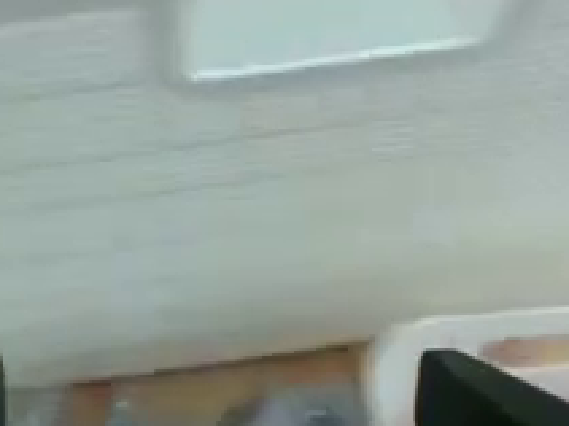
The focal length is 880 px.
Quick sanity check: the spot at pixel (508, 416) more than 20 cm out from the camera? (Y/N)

N

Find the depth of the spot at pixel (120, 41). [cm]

About 20 cm

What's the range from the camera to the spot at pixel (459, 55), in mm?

About 235 mm

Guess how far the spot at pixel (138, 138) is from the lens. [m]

About 0.23 m

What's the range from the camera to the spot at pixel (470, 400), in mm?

About 95 mm

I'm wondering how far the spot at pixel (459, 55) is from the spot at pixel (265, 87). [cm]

About 5 cm

